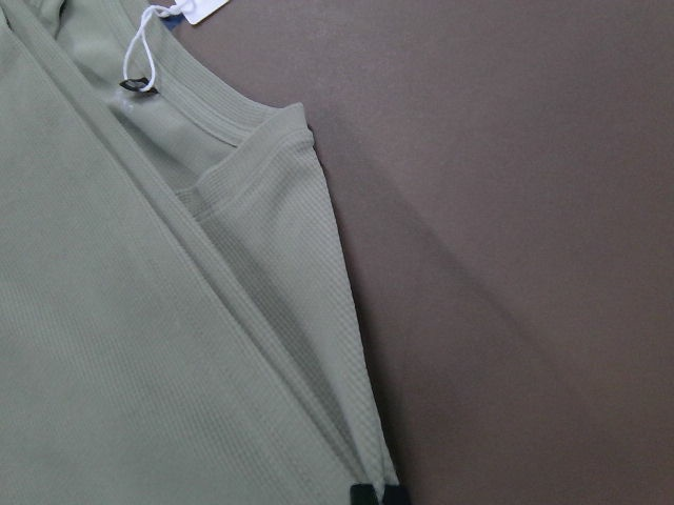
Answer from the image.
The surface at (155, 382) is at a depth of 20.6 centimeters.
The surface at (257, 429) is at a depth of 18.8 centimeters.
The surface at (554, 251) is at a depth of 20.2 centimeters.
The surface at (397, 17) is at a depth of 24.2 centimeters.
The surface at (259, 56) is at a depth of 25.4 centimeters.
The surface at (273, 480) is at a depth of 18.2 centimeters.
